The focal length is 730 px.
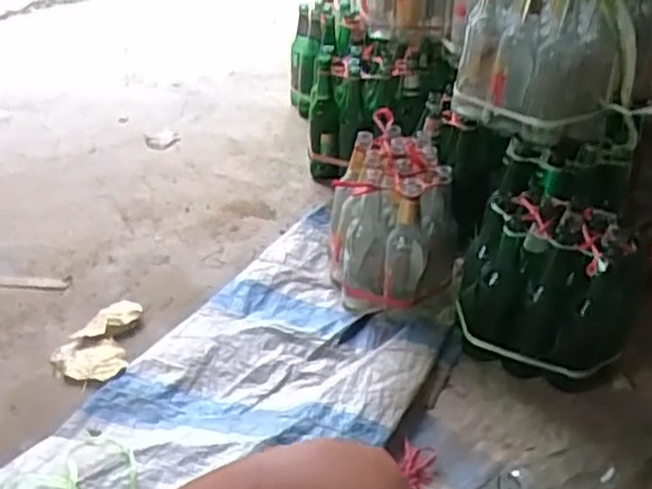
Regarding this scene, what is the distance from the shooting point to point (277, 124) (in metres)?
2.24

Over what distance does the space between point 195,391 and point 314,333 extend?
0.25 m

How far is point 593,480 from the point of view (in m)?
1.05

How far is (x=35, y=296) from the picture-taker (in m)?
1.42

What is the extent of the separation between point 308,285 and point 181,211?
1.397 feet

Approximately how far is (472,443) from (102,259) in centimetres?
84.4

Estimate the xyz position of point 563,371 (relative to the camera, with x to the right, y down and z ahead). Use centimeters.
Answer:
(39.4, 21.1, 121.1)

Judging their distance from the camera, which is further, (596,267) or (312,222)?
(312,222)

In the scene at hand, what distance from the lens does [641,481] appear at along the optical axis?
1.06 m

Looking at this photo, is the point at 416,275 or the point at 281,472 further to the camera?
the point at 416,275

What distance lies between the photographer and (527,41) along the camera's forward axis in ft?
4.58

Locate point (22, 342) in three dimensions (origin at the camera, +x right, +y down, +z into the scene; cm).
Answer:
(-54.8, 17.6, 129.4)

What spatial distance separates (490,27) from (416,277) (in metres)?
0.50

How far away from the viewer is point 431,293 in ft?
4.52

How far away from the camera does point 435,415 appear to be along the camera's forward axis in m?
1.16

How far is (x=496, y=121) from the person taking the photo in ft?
4.83

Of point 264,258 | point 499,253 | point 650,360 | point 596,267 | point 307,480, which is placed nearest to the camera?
point 307,480

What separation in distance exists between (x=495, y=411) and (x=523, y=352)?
119 mm

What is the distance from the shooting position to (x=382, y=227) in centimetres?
136.4

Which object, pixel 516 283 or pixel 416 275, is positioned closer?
pixel 516 283

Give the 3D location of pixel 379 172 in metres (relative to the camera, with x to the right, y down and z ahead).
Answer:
(0.094, -0.127, 1.310)

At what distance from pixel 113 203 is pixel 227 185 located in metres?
0.31

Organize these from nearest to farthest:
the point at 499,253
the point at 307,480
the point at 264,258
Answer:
the point at 307,480
the point at 499,253
the point at 264,258
